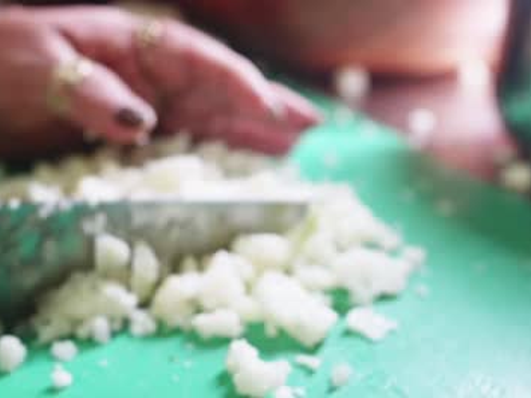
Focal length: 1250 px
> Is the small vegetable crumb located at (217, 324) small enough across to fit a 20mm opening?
Yes
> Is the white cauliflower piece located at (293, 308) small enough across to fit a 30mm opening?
Yes
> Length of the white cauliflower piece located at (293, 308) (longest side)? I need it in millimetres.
31
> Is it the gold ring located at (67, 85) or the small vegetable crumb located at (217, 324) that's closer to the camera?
small vegetable crumb
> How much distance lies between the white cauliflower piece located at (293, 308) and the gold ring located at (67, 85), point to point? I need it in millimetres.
140
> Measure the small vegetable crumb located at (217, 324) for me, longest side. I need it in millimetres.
18
